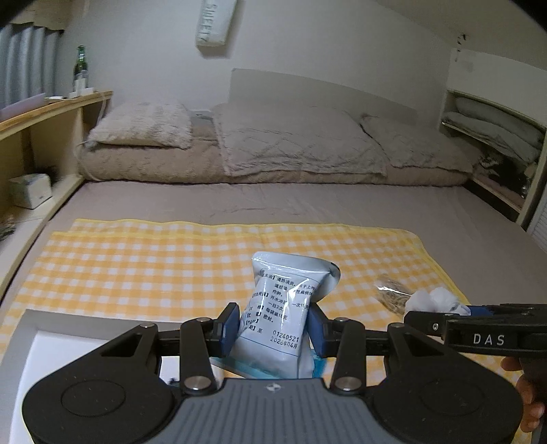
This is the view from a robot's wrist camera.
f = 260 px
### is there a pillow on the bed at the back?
yes, there are pillows on the bed.

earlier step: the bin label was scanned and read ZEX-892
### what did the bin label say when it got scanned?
the bin label read ZEX-892.

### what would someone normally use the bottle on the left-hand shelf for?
it's normally used for holding a drink or some other liquid.

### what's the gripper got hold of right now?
a white printed packet

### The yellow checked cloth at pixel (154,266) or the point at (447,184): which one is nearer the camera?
The yellow checked cloth at pixel (154,266).

